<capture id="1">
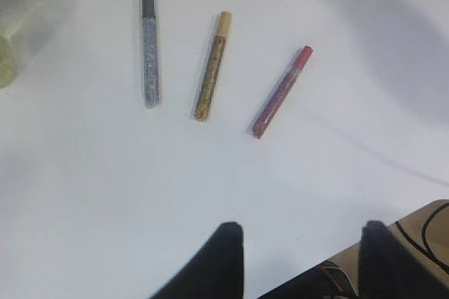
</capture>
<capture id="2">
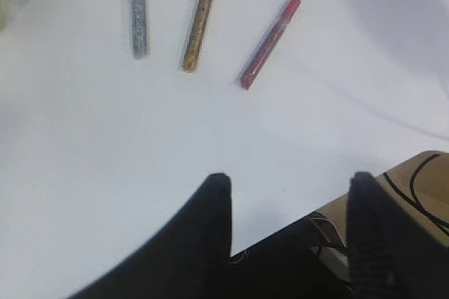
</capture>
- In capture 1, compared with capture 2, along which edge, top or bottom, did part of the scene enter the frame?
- Top
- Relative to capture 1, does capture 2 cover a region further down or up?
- Down
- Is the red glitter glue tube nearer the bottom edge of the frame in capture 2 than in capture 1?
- No
